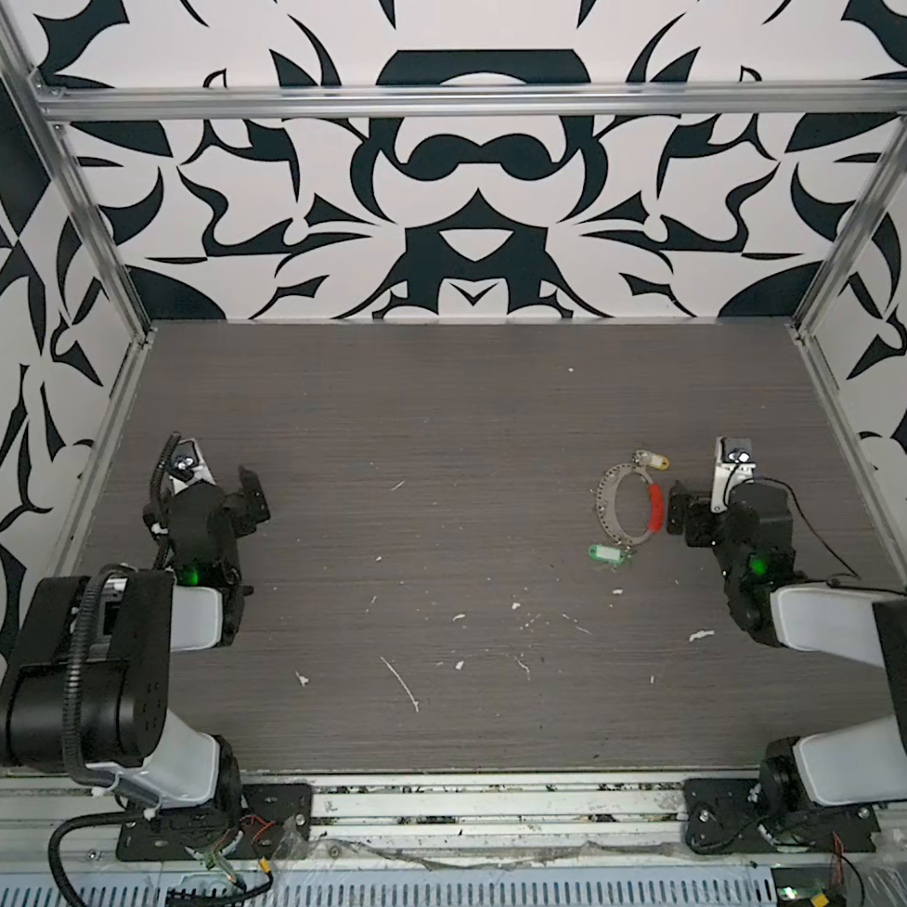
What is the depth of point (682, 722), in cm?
82.1
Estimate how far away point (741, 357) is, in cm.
123.1
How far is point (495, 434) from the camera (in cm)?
108.2
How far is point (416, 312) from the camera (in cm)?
127.5
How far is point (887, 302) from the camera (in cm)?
105.6
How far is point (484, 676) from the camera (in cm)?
85.5
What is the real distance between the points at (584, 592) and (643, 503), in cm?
16.7
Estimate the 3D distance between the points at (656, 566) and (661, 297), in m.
0.511
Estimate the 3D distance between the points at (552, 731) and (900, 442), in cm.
66.6
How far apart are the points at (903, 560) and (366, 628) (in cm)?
76.1
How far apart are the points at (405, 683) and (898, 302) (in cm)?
88.7
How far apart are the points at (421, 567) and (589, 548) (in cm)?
22.9
